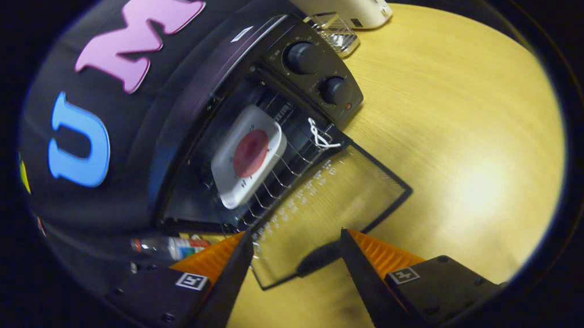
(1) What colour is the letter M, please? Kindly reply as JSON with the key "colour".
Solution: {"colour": "pink"}
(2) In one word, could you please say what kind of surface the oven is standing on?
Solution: Table
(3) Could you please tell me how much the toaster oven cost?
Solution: I can't tell the toaster oven's price from this photo.
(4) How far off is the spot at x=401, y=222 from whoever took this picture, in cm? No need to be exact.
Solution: Around 19 centimetres.
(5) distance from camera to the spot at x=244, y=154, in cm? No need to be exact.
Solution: Around 28 centimetres.
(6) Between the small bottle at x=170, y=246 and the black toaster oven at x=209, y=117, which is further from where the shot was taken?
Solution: The small bottle.
